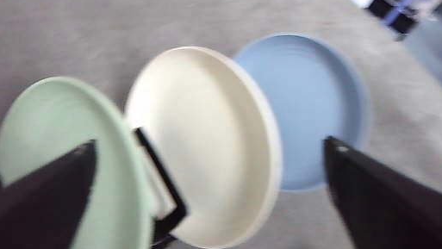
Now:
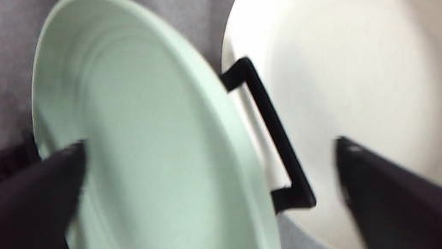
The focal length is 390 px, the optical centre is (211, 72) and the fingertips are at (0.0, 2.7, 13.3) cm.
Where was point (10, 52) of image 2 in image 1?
out of view
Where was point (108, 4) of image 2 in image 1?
[61, 84]
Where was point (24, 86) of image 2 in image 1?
out of view
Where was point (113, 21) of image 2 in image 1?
[64, 94]
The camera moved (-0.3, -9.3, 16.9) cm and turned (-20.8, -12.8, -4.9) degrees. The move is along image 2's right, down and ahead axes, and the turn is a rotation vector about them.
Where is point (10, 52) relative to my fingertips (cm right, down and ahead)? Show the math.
In image 1: out of view, so can't triangulate
Depth by eye ≈ 30.9 cm
Right of the camera ≈ -15.8 cm
Down from the camera ≈ -1.5 cm
Offset = (right, down, depth) - fingertips = (-15.8, -1.5, 30.9) - (0.0, 2.7, 13.3) = (-15.8, -4.2, 17.6) cm
Is that point where the fingertips would close? no
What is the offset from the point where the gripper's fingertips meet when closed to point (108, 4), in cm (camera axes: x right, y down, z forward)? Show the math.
In image 1: (61, 84)
Lens distortion: small
With the camera's turn undone = (61, 84) rotated by (20.8, 12.8, 4.9) degrees = (155, -69)
Shift in y = -69 - 4 = -73 px
Pixels from centre = -69 - 72 = -141 px
Depth = (focal length * move down - pixels from centre * move ahead) / shift = (390 * (-9.3) - (-141) * 16.9) / (-73) = (-3627 - (-2382.9)) / (-73) = -1244.1 / (-73) = 17.0 cm
Right of the camera = (x - centre x) * depth / focal length = (108 - 211) * 17.0 / 390 = -4.5 cm
Down from the camera = (y - centre y) * depth / focal length = (4 - 72) * 17.0 / 390 = -3.0 cm
Offset = (right, down, depth) - fingertips = (-4.5, -3.0, 17.0) - (0.0, 2.7, 13.3) = (-4.5, -5.7, 3.7) cm
Is that point where the fingertips would close? no
